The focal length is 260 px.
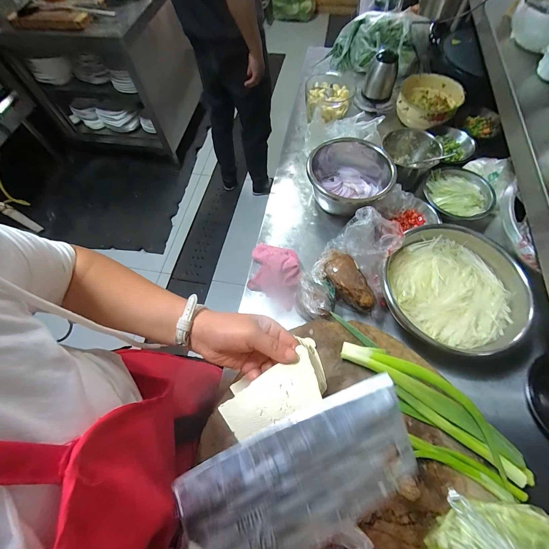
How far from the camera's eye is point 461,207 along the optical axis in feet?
2.13

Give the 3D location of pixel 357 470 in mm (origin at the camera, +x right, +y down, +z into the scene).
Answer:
(60, 142, 188)

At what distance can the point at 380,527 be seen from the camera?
34.7 cm

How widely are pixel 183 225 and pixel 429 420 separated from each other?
1586mm

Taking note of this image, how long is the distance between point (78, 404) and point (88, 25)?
190.5cm

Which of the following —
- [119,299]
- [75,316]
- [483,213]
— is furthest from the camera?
[483,213]

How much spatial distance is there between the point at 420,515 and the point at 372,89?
1.10m

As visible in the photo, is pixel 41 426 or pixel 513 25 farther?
pixel 513 25

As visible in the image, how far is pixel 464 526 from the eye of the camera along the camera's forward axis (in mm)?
308

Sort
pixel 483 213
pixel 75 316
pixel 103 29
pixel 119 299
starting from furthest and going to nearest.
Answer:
1. pixel 103 29
2. pixel 483 213
3. pixel 119 299
4. pixel 75 316

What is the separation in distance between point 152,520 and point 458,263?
639mm

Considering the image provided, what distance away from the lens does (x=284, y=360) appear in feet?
0.91

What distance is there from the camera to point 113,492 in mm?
170

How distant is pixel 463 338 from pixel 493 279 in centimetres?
15.7

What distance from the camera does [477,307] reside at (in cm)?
50.5

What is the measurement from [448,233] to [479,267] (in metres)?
0.09

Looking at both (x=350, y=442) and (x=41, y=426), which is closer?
(x=41, y=426)

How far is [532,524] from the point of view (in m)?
0.31

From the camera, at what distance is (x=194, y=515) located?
19.7 cm

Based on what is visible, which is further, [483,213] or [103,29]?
[103,29]

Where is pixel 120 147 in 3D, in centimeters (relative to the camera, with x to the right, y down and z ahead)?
(-101.9, -84.1, 172.8)

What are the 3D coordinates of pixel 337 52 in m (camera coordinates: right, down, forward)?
(0.256, -0.893, 1.049)

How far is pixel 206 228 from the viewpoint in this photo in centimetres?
163.2
